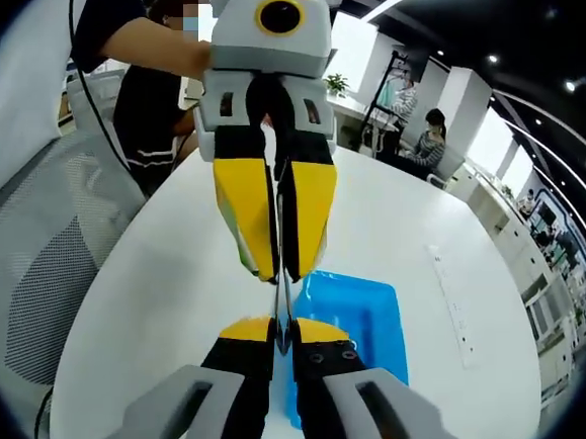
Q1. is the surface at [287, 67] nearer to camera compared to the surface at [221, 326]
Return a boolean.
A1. True

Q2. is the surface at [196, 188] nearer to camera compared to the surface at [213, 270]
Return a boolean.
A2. False

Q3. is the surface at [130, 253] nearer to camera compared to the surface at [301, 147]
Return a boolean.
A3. False

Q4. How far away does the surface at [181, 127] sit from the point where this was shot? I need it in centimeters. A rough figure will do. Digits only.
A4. 63

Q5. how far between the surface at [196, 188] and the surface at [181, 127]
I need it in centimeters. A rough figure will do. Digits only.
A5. 44

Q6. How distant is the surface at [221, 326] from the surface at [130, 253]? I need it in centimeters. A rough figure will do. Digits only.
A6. 16

